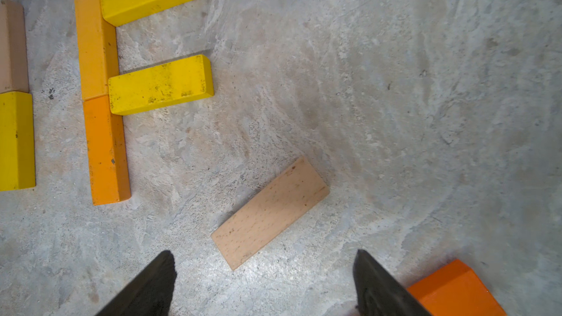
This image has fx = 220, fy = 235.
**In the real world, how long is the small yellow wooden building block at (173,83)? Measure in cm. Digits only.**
9.3

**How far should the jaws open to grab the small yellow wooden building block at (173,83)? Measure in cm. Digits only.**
3.2

